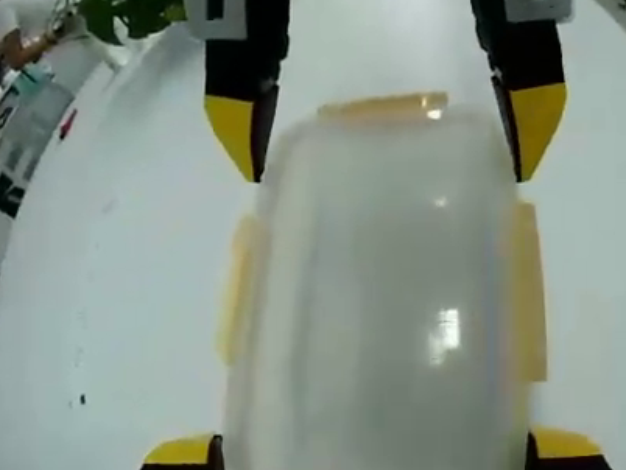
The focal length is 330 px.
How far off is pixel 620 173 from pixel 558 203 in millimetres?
63

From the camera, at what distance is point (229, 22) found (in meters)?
0.091

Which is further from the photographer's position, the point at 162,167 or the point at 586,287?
the point at 162,167

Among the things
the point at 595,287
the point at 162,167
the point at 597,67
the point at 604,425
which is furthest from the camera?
the point at 162,167

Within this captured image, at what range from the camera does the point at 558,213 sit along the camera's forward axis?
0.155 meters

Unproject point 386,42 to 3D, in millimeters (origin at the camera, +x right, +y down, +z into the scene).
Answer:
(61, -187, 272)

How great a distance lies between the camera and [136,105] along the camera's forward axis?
427 millimetres

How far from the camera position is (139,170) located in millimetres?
329

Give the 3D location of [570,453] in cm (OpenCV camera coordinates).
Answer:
(7.2, 6.1, 5.6)

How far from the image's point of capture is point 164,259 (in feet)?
0.827

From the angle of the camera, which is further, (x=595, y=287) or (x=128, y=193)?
(x=128, y=193)

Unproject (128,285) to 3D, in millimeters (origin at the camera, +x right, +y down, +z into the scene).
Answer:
(-167, 38, 260)

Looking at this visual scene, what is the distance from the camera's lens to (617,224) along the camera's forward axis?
0.447ft

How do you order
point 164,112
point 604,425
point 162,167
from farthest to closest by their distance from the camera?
1. point 164,112
2. point 162,167
3. point 604,425

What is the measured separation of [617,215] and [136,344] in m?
0.357

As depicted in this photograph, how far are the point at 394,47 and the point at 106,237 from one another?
340 millimetres

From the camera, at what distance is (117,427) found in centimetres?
20.9

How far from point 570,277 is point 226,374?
21.3 cm

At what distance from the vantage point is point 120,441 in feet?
0.664

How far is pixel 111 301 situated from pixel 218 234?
13.6 centimetres

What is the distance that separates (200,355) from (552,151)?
27.2 centimetres

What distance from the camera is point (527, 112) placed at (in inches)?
3.55

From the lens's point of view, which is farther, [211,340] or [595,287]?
[211,340]
